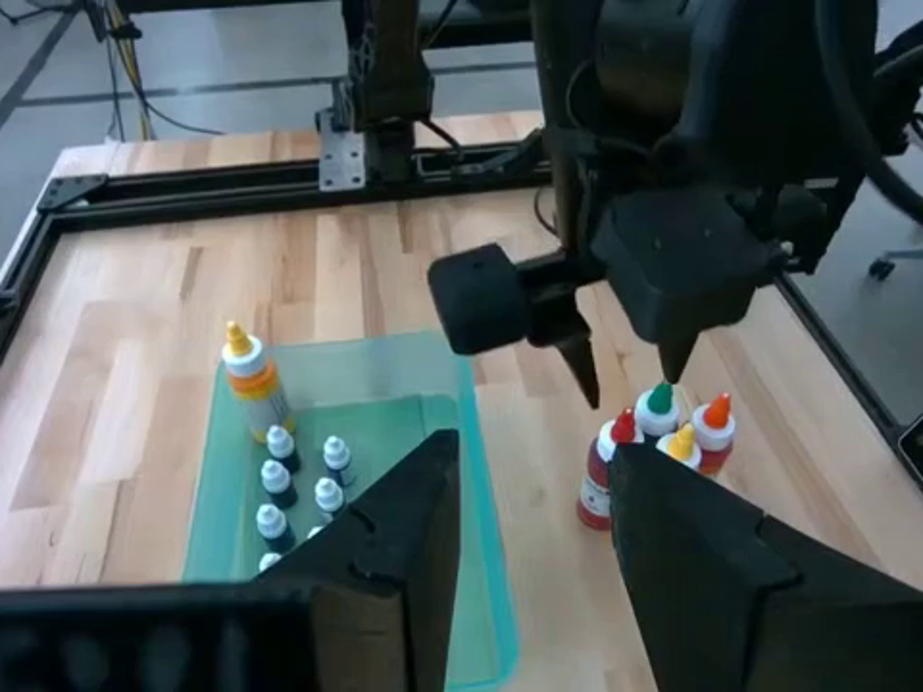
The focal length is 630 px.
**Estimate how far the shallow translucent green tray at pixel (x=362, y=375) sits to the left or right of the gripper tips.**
12cm left.

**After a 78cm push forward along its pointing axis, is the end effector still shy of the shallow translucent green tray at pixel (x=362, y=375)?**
No.

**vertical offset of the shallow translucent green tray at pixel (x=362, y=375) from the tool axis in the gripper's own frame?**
15cm down.

